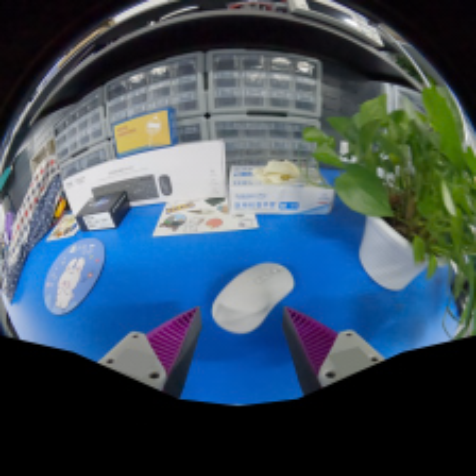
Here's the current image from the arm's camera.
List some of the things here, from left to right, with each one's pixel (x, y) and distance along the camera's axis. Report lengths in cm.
- small black box: [105, 211], 33.7 cm
- yellow blue box: [158, 128], 31.8 cm
- clear plastic drawer cabinet: [194, 128], 37.8 cm
- sticker sheet: [209, 215], 38.4 cm
- white computer mouse: [245, 302], 19.8 cm
- clear plastic drawer cabinet: [249, 141], 41.2 cm

